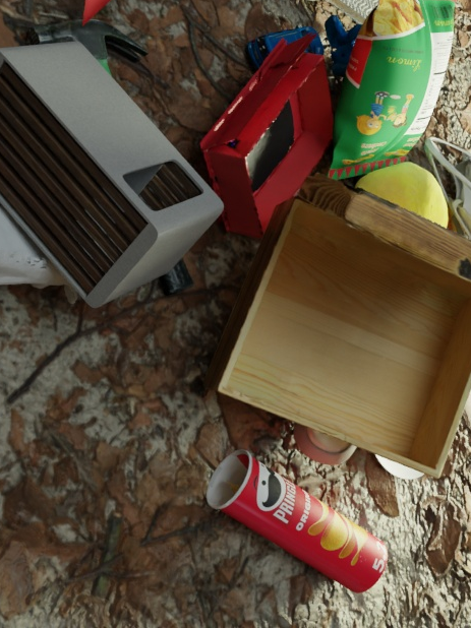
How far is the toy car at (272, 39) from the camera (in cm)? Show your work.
Endpoints: (246, 57), (320, 38)
True size: about 10.1 cm
Size in the image = sqrt((320 - 246)^2 + (57 - 38)^2) = 76 px
Focal length: about 930 px
Depth = focal length * true size / size in the image = 930 * 10.1 / 76 = 123.6 cm
